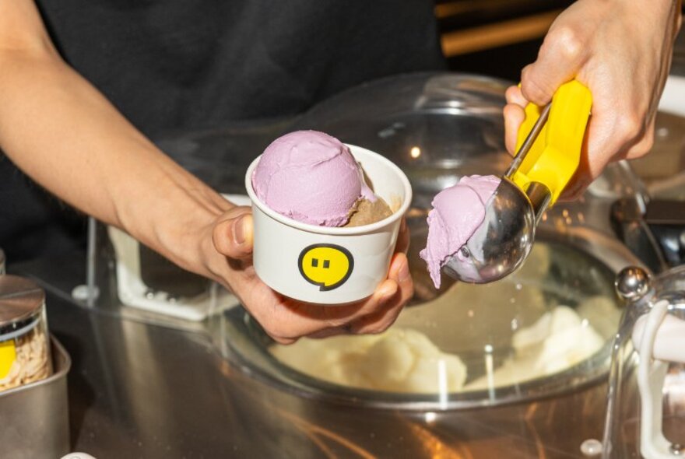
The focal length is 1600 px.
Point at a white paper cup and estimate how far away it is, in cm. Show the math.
Location: (329, 247)
Opposite edges: (259, 278), (410, 201)
Size in the image = √((410 - 259)² + (278 - 201)²) = 169 px
Actual size ≈ 9.5 cm
Distance = focal length · actual size / size in the image = 1600 · 9.5 / 169 = 89.9 cm
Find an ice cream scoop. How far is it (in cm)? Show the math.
Location: (527, 187)
Opposite edges: (474, 282), (583, 86)
Size in the image = √((583 - 474)² + (282 - 86)²) = 224 px
Actual size ≈ 12.9 cm
Distance = focal length · actual size / size in the image = 1600 · 12.9 / 224 = 92.1 cm
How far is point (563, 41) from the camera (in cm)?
100.1
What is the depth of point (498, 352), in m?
1.173
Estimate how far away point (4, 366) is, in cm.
100.9
